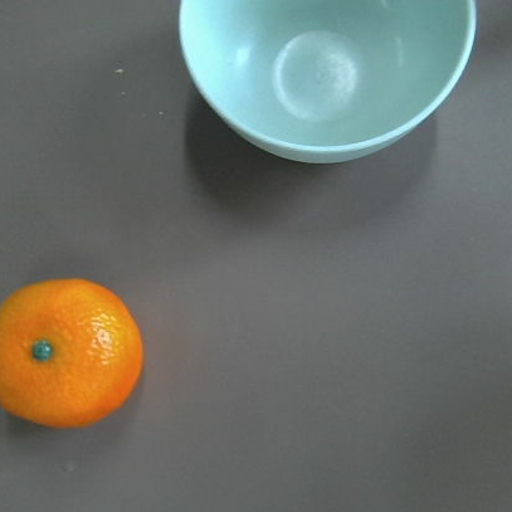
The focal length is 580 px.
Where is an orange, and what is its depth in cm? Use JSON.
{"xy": [63, 346], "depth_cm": 25.3}
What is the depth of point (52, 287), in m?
0.263
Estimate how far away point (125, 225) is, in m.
0.316
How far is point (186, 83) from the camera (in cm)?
32.6
